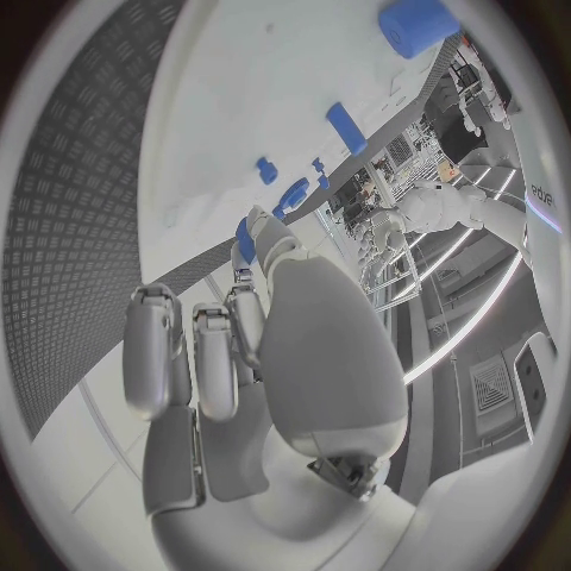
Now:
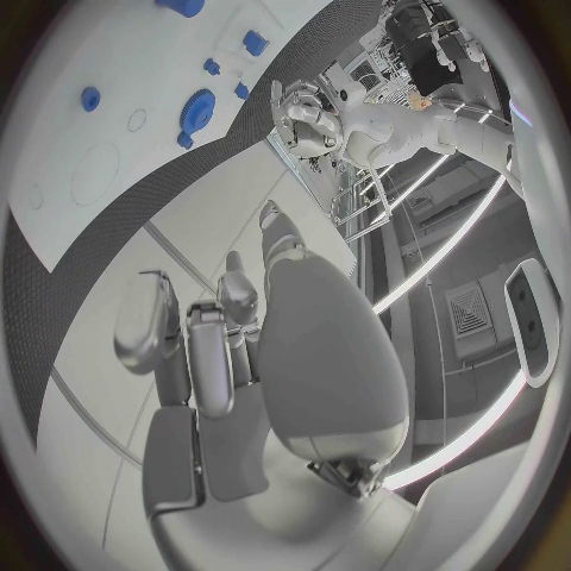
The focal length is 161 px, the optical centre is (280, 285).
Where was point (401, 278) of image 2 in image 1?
[426, 353]
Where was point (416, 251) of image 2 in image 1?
[443, 325]
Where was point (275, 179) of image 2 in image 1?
[316, 244]
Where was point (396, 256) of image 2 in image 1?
[423, 330]
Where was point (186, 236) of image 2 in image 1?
[231, 280]
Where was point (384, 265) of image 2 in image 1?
[410, 339]
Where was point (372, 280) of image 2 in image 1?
[397, 353]
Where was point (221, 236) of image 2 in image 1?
[262, 289]
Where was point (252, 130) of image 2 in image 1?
[312, 204]
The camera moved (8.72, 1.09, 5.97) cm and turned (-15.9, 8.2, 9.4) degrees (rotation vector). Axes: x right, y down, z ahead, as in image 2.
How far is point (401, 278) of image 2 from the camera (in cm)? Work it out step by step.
Match in image 1: (426, 353)
Lens distortion: too large to triangulate
Estimated depth ≈ 232.5 cm
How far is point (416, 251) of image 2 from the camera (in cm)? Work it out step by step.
Match in image 1: (443, 325)
Lens distortion: too large to triangulate
Estimated depth ≈ 241.2 cm
